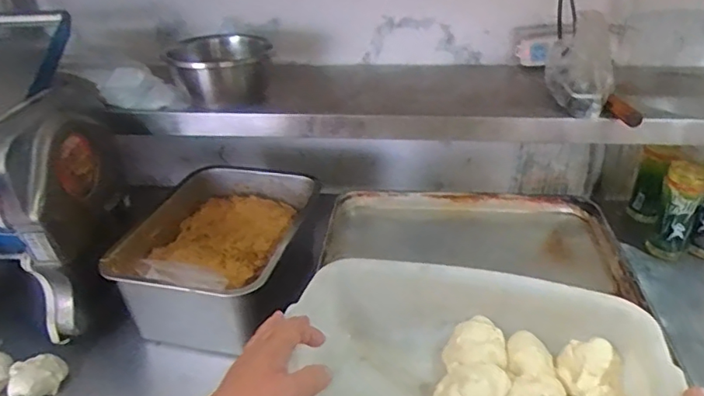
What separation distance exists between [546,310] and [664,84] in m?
0.711

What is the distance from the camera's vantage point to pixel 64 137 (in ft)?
2.479

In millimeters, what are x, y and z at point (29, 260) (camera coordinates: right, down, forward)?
(-458, 89, 778)

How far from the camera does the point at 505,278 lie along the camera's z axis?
1.954ft

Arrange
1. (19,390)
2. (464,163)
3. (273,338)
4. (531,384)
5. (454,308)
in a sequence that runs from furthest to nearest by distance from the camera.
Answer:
1. (464,163)
2. (19,390)
3. (454,308)
4. (531,384)
5. (273,338)

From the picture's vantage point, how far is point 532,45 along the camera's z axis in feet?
3.438

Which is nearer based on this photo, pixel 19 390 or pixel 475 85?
pixel 19 390

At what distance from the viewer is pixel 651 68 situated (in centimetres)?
105.2

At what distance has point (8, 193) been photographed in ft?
2.354

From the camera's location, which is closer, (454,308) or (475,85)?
(454,308)

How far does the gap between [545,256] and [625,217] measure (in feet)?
1.645

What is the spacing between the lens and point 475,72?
3.570 feet

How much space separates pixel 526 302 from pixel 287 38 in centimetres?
70.7

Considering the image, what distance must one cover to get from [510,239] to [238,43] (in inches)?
23.87

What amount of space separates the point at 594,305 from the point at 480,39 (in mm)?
678

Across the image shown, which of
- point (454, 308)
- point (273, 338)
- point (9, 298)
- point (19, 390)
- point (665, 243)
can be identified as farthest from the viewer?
point (665, 243)

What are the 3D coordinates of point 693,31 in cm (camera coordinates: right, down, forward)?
(67.1, -32.7, 107.4)

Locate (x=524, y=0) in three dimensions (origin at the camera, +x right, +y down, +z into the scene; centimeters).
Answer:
(32.8, -37.7, 104.3)

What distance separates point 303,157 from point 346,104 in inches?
14.13

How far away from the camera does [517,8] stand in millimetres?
1055

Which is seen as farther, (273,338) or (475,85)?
(475,85)

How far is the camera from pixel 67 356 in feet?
2.724

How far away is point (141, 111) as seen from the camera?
961 millimetres
